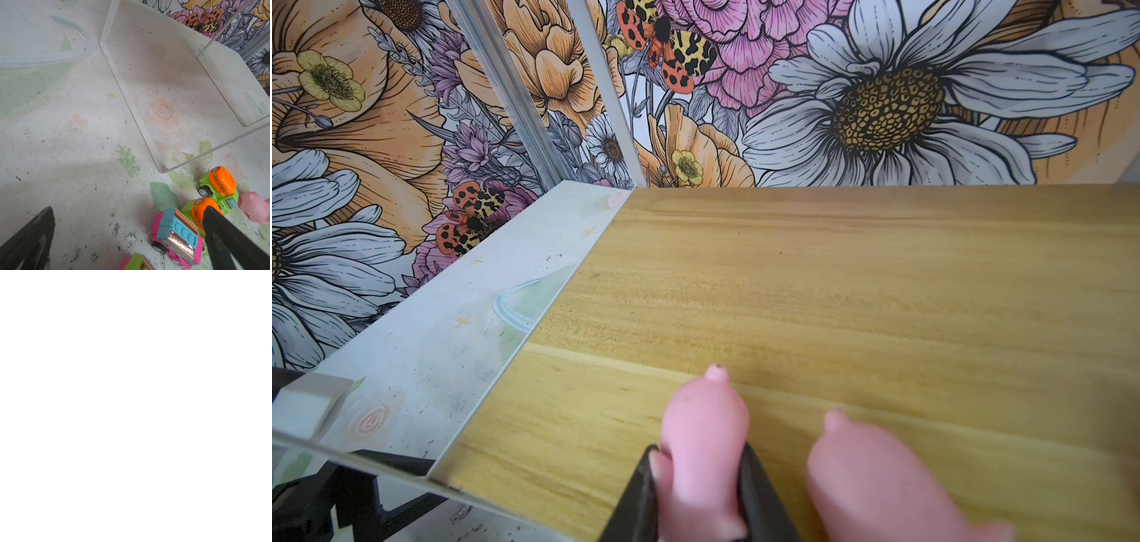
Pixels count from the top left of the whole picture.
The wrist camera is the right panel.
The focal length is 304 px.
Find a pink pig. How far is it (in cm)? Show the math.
Location: (704, 423)
Edge pixels: (658, 452), (740, 454)
Apparent size = sqrt((740 - 658)^2 + (454 - 452)^2) = 82 px
True size: about 2.4 cm
Distance = focal length * true size / apparent size = 304 * 2.4 / 82 = 8.9 cm
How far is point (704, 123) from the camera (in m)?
0.452
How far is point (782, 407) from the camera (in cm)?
11.2
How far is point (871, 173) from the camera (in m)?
0.381
